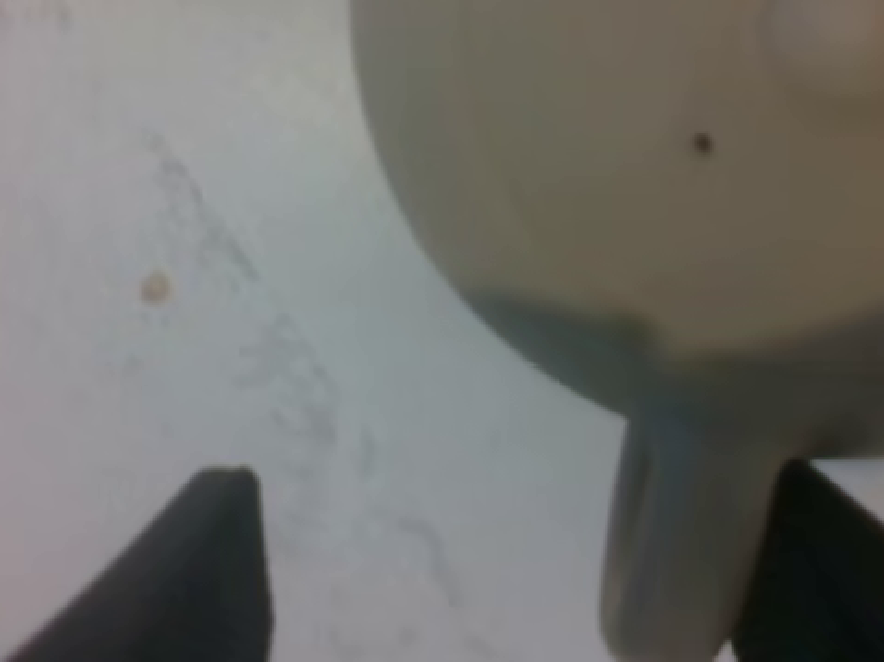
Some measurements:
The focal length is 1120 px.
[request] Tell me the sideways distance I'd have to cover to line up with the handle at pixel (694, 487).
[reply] Laterally, the handle at pixel (694, 487) lies away from the gripper tips by 2.2cm right.
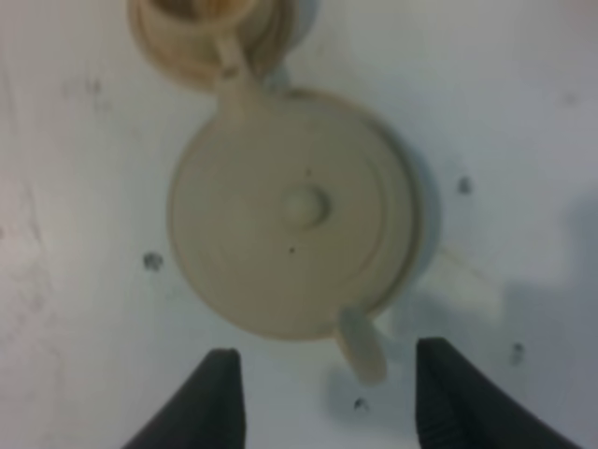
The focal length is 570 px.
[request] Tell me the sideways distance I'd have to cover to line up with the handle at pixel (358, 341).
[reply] Laterally, the handle at pixel (358, 341) lies away from the gripper tips by 2.5cm right.
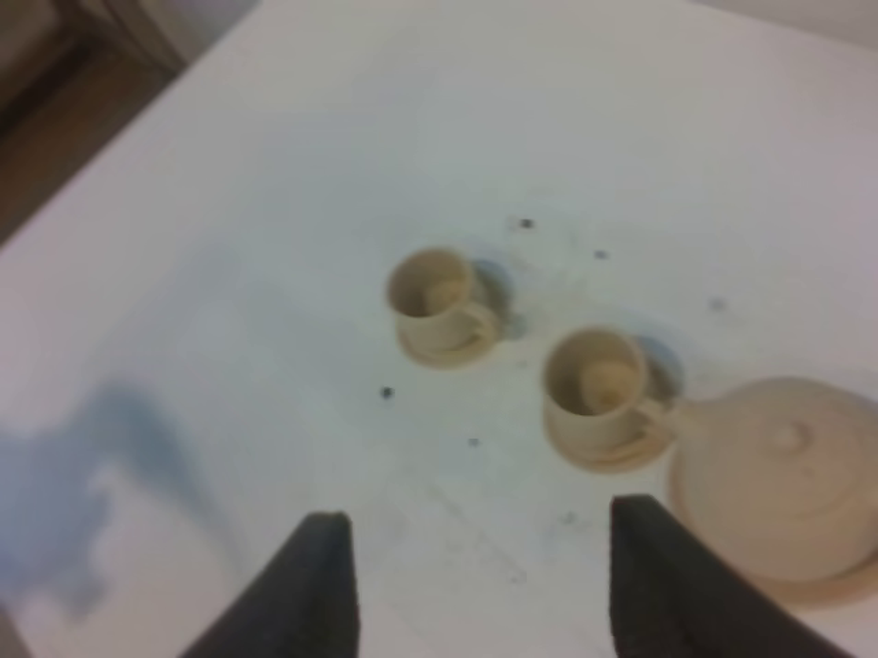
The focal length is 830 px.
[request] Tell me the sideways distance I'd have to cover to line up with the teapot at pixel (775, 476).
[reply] Laterally, the teapot at pixel (775, 476) lies away from the gripper tips by 13.9cm right.
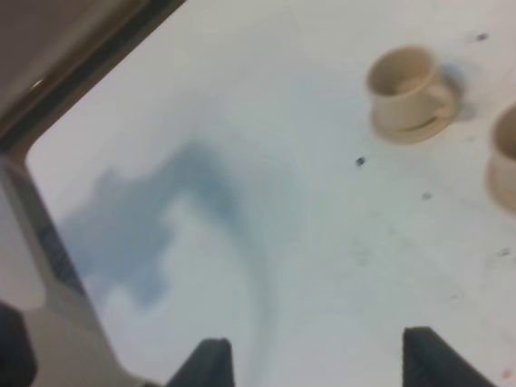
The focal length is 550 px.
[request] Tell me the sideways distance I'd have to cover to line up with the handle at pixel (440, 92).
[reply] Laterally, the handle at pixel (440, 92) lies away from the gripper tips by 11.2cm right.
